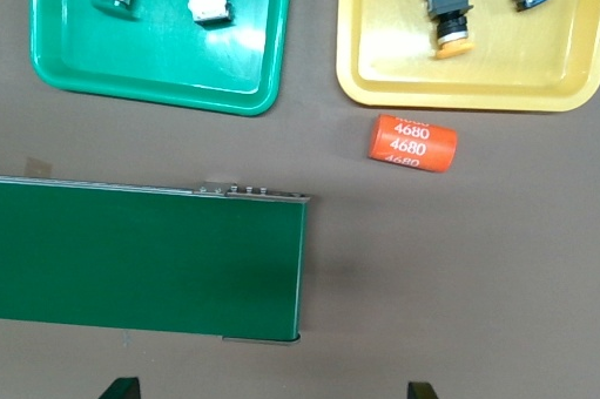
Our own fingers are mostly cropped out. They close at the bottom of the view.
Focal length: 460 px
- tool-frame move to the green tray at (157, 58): 14.5 cm to the left / 20.0 cm up / 34.0 cm forward
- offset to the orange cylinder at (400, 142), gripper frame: 10.8 cm to the right / 11.0 cm up / 31.1 cm forward
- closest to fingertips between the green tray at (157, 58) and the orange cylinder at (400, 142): orange cylinder
